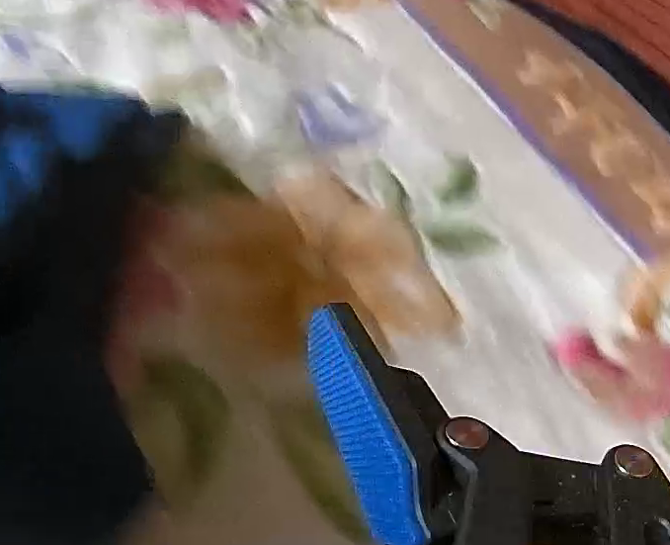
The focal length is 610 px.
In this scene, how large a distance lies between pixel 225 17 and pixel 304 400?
444 mm

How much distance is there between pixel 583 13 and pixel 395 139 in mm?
409

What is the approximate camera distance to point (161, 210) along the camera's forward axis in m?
0.34

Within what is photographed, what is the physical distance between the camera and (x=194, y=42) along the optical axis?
0.52 metres

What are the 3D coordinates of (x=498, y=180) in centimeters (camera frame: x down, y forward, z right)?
(-5.5, 38.9, 10.9)

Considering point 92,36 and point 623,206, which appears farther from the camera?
point 92,36

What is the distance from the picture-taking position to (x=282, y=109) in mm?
445

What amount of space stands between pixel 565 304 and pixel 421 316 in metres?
0.08

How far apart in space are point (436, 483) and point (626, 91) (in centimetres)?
49.6

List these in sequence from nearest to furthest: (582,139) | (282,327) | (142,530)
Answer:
(142,530) < (282,327) < (582,139)

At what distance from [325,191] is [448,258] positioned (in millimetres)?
91

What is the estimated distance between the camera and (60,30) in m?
0.52

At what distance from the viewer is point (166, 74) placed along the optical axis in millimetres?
464

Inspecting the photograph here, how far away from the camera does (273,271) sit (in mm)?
322

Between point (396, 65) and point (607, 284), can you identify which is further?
point (396, 65)

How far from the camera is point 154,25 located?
54.5cm

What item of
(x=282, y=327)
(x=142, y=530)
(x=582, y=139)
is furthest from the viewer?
(x=582, y=139)

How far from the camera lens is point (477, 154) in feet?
1.35

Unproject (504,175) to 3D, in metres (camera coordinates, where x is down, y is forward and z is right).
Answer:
(-0.058, 0.393, 0.114)

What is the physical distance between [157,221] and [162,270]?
0.129 feet

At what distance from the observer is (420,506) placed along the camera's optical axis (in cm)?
7.8

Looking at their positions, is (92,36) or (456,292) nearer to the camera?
(456,292)

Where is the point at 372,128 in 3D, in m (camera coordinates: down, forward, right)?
(-0.102, 0.434, 0.029)
